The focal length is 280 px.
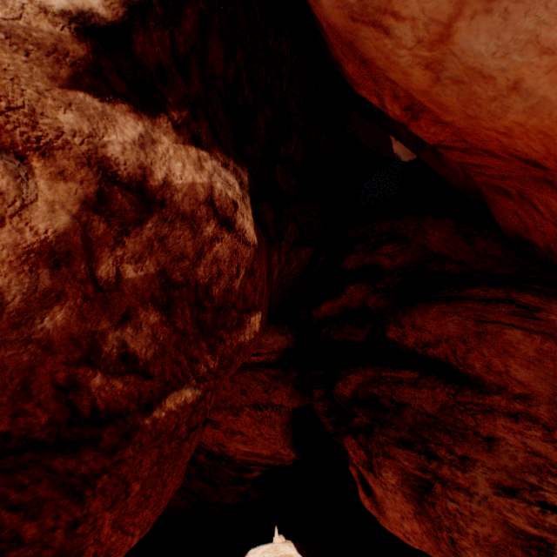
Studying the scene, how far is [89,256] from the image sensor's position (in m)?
3.05

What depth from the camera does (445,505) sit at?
5.65 meters

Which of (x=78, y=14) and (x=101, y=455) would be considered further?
(x=101, y=455)

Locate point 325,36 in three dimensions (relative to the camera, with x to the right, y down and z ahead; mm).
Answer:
(876, -4543, 5238)

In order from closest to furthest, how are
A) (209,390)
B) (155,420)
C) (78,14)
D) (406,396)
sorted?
1. (78,14)
2. (155,420)
3. (209,390)
4. (406,396)

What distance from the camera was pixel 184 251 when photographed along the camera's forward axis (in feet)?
13.8

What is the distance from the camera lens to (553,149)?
125 inches

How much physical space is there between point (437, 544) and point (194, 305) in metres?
6.88

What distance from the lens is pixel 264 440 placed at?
37.4 feet

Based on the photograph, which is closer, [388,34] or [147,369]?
[388,34]

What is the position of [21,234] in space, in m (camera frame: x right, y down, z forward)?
(-2.32, -0.40, 2.51)

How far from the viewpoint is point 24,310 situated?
256 cm

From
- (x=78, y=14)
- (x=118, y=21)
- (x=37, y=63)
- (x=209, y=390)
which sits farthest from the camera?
(x=209, y=390)

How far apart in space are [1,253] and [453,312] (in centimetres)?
767

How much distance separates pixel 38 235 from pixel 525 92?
15.9 ft

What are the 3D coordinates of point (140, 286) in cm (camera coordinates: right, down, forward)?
(-181, 11, 366)

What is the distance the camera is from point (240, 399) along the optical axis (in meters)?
11.2

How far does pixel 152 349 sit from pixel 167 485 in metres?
3.43

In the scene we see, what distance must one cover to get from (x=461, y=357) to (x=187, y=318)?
19.0 feet

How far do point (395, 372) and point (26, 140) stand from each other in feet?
25.5

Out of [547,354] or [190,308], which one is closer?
[190,308]

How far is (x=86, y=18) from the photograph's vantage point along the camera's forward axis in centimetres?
315

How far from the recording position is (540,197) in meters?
4.62
